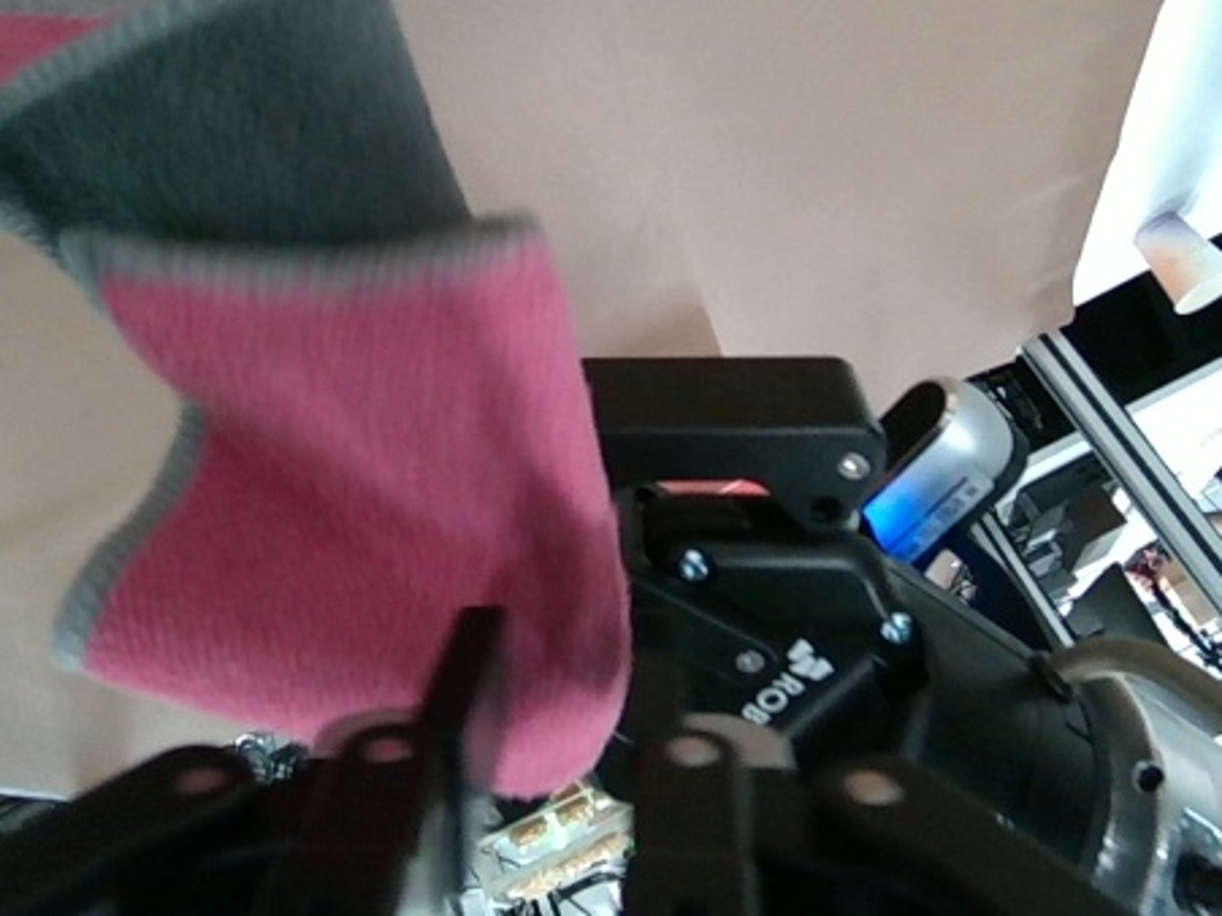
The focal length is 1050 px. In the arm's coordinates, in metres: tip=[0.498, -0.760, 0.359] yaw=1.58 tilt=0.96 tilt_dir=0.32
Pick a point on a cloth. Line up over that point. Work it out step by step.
Cloth: at (220, 147)
Going straight down, the gripper lands at: (568, 712)
Offset right in the picture ≈ -0.017 m
Offset up in the picture ≈ 0.067 m
Picture right, in the arm's axes = (cos(yaw), sin(yaw)) = (cos(1.58), sin(1.58)) = (-0.009, 1.000)
Picture up, in the arm's axes = (-sin(yaw), cos(yaw)) = (-1.000, -0.009)
Move = offset right · picture right + offset up · picture up = -0.017 · (-0.009, 1.000) + 0.067 · (-1.000, -0.009) = (-0.067, -0.018) m
Target = tip + move = (0.498, -0.760) + (-0.067, -0.018) = (0.431, -0.778) m
Length of the move = √((-0.067)² + (-0.018)²) = 0.069 m
Lined up before the move (within 0.02 m)? 0.069 ≥ 0.02, so no
